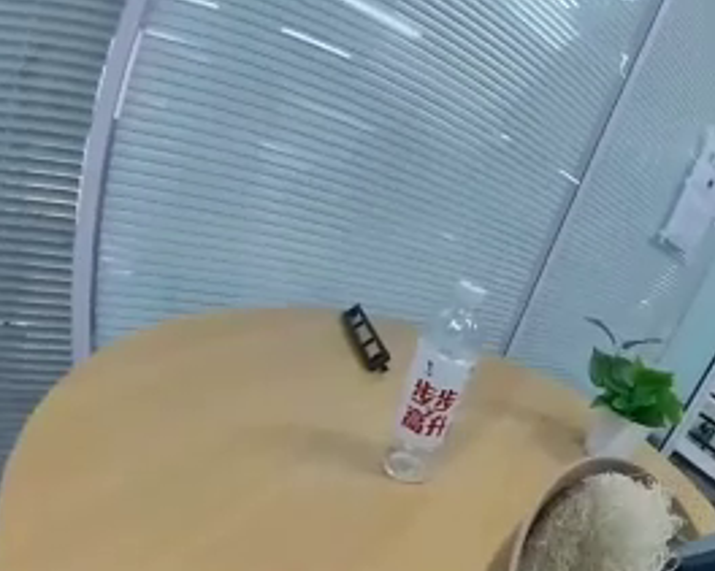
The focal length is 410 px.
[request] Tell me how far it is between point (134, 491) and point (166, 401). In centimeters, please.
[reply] 14.5
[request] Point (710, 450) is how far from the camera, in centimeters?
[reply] 193.5
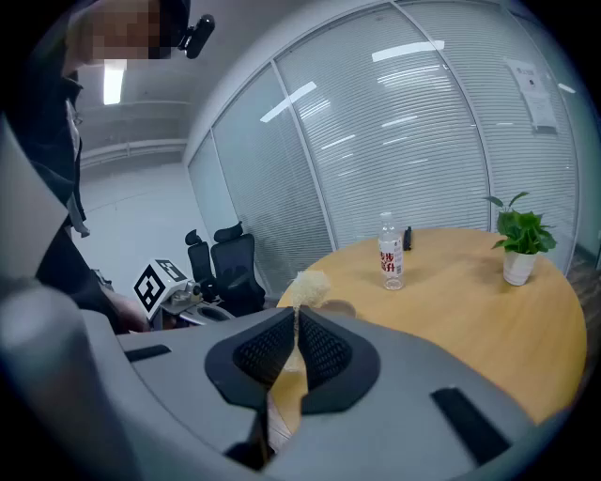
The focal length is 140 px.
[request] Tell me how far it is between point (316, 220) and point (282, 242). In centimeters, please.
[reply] 45.1
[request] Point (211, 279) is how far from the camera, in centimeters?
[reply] 150.4
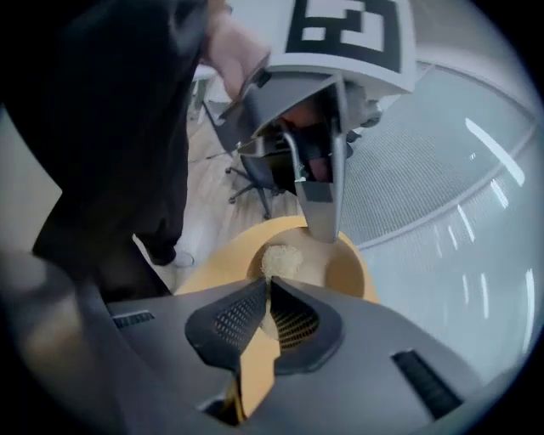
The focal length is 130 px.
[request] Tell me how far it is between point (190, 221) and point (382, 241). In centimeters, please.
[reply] 138.5
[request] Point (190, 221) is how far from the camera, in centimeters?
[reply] 92.0
